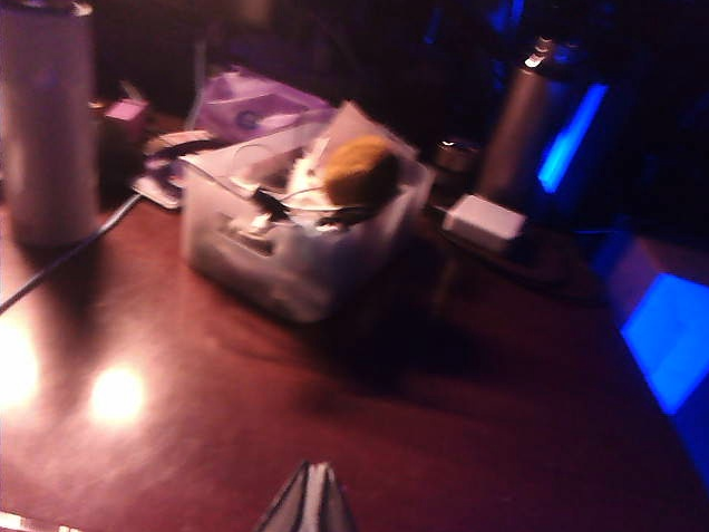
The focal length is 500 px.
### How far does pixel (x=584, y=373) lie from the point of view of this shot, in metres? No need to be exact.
0.44 metres

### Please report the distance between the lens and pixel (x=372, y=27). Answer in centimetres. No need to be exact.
98 centimetres

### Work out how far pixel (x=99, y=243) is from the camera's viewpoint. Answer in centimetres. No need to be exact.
44 centimetres

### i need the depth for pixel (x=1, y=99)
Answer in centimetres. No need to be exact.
35 centimetres

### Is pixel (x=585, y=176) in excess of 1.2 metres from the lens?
No

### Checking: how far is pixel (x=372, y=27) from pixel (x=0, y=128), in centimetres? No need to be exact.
77 centimetres

